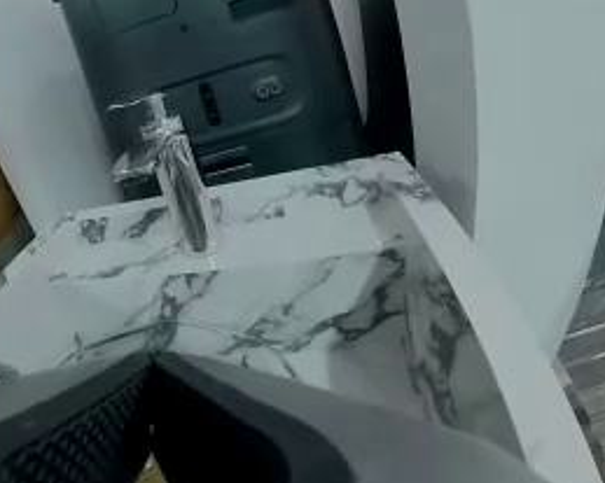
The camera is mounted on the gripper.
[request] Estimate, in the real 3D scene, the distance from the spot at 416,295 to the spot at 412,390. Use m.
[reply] Just about 0.104m.
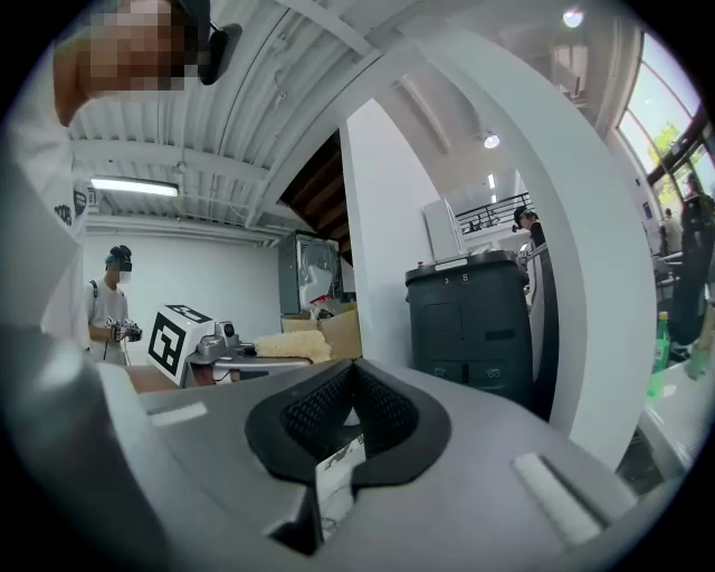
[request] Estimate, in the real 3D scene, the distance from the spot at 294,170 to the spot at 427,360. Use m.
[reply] Just about 2.095m.
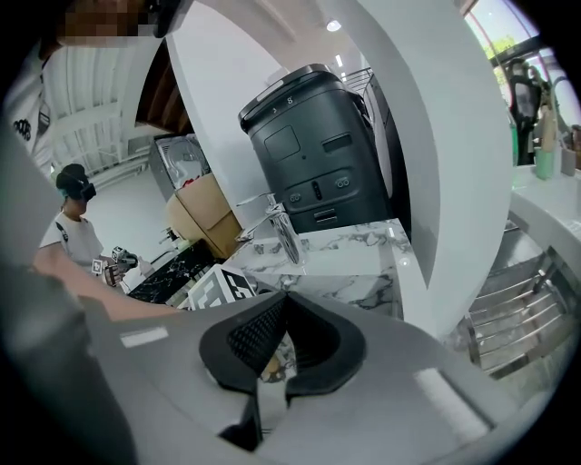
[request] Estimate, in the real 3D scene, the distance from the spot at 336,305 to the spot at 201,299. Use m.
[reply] Just about 0.150m.
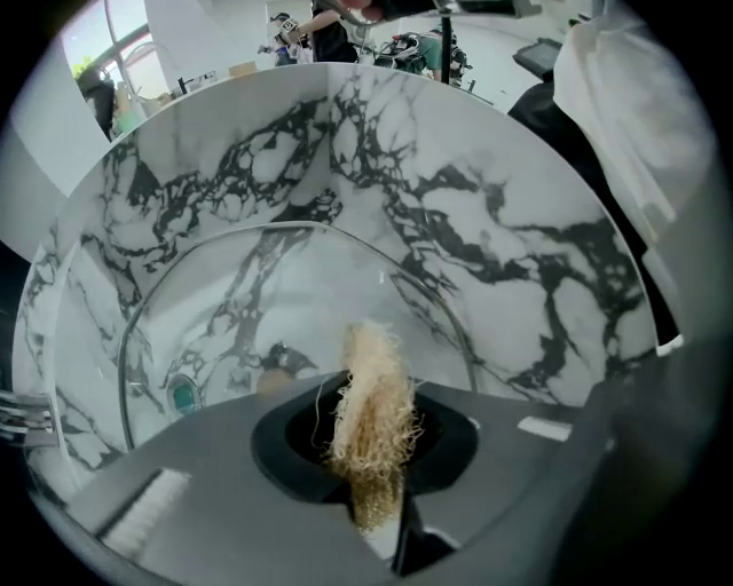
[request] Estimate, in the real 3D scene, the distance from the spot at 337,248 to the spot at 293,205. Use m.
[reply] Just about 0.097m.
